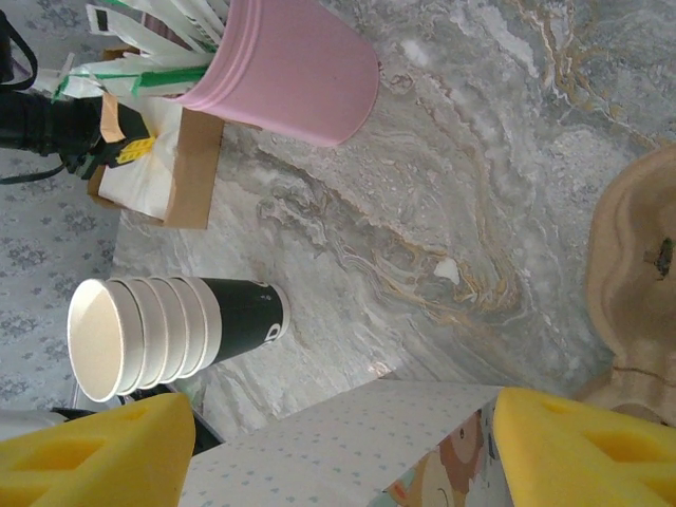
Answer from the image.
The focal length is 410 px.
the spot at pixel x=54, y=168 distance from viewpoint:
60 cm
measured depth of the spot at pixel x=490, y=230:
30 cm
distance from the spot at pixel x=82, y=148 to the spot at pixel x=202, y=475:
40 cm
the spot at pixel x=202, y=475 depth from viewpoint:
19 cm
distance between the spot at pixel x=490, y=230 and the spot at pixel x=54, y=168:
62 cm
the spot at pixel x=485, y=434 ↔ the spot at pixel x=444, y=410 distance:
3 cm
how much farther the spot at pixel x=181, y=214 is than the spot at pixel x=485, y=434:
22 cm
